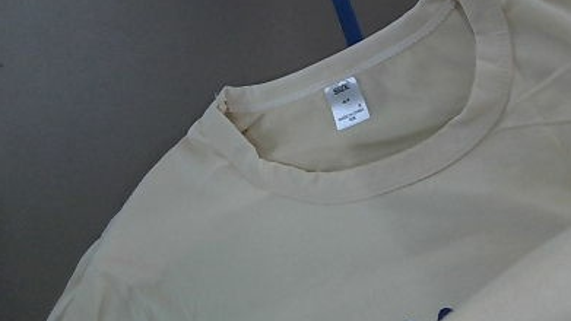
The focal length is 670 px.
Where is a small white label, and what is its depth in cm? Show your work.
Location: (346, 99)
Edge pixels: (337, 82), (354, 124)
Size in pixels = sqrt((354 - 337)^2 + (124 - 82)^2) = 45 px
Actual size: about 2.6 cm
Depth = focal length * actual size / size in pixels = 670 * 2.6 / 45 = 38.7 cm
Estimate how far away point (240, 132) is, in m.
0.397
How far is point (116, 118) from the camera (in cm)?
45.5
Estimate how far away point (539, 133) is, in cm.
33.0
